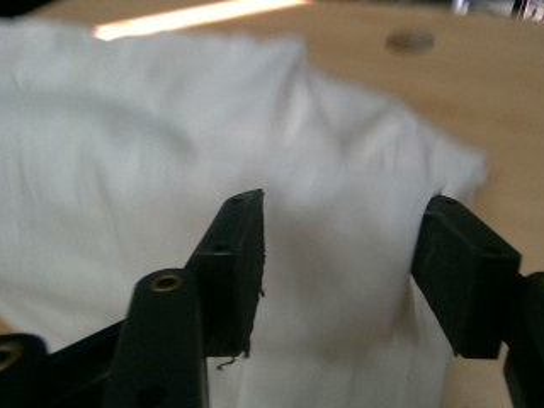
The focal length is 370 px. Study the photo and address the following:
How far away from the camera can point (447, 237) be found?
80 mm

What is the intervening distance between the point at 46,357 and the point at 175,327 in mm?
21

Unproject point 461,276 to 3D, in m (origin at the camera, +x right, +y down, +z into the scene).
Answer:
(0.039, 0.015, 0.073)

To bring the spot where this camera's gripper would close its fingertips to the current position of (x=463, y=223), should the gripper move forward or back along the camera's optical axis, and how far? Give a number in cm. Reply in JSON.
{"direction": "back", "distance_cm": 3.0}

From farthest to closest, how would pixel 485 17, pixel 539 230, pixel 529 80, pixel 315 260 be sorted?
1. pixel 485 17
2. pixel 529 80
3. pixel 539 230
4. pixel 315 260

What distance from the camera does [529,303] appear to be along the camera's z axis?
2.45 inches

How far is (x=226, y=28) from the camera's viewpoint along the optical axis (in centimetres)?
44.7

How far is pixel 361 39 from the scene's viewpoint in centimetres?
37.7

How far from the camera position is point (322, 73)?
34.2cm

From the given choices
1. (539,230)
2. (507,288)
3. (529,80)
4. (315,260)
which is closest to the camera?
(507,288)

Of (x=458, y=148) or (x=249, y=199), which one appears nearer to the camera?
(x=249, y=199)

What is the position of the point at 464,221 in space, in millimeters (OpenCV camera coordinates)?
(45, 4, 82)

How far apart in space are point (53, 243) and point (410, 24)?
38.8 cm

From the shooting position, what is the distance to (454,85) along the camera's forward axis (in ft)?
0.981

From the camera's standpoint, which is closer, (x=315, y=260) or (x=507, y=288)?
(x=507, y=288)

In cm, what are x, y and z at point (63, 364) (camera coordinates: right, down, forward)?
(-3.5, 2.7, 6.4)

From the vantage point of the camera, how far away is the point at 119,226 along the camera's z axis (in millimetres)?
167

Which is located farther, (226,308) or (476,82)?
(476,82)

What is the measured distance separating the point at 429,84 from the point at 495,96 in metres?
0.053

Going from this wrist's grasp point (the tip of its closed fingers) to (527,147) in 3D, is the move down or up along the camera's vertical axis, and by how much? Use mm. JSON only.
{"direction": "up", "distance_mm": 46}

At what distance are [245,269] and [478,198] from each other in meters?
0.192

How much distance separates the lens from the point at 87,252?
6.86 inches

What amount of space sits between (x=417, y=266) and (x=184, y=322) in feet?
0.205

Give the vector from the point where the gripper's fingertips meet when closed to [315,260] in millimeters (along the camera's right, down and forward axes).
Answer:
(-2, 14, 20)

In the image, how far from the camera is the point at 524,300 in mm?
64

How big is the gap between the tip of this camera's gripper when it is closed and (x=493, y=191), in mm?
162

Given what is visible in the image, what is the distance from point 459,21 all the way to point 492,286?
0.403 meters
